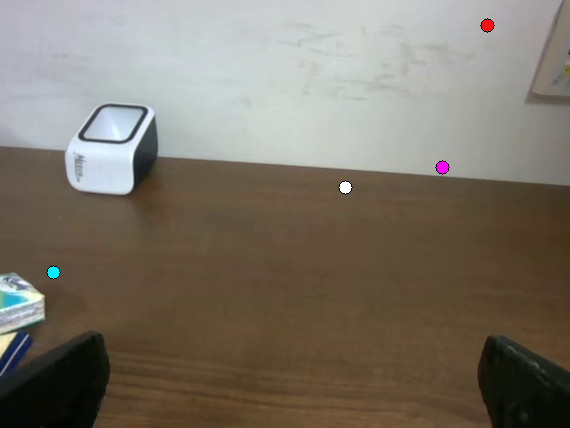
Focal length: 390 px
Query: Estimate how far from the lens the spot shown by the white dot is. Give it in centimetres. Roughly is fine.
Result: Estimated at 58 centimeters.
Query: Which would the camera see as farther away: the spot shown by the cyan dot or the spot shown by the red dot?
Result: That would be the spot shown by the red dot.
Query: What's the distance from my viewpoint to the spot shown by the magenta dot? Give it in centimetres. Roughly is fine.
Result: Close to 64 centimeters.
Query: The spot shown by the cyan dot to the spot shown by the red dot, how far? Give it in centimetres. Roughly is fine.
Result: Straight line: 63 centimeters.
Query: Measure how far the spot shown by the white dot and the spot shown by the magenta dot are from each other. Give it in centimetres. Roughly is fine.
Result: Best guess: 19 centimeters.
